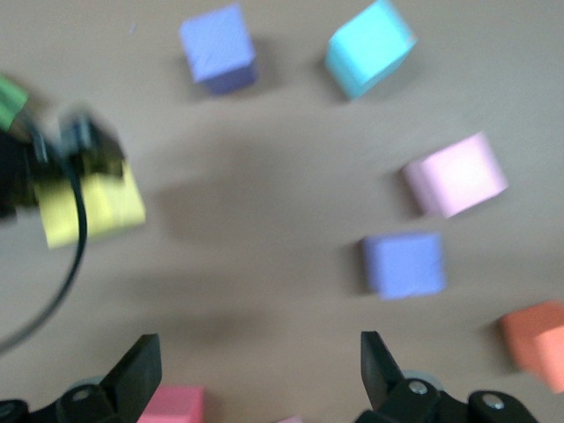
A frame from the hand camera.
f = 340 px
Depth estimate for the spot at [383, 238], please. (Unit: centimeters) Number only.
36.2
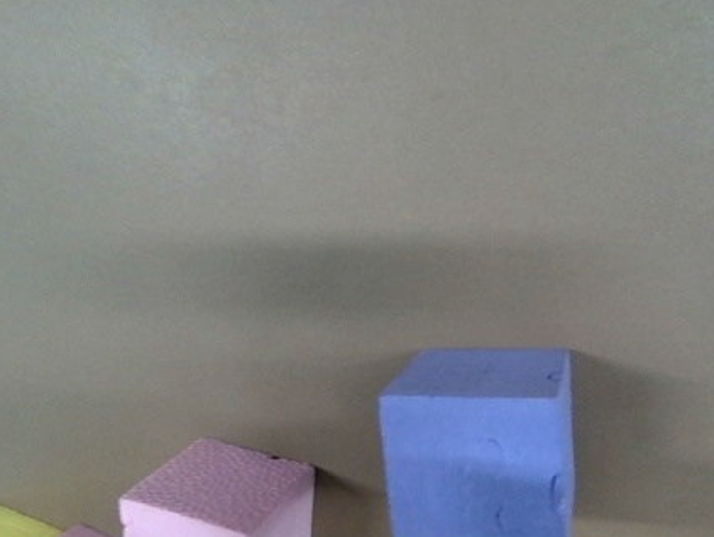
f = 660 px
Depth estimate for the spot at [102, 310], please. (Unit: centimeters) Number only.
32.5
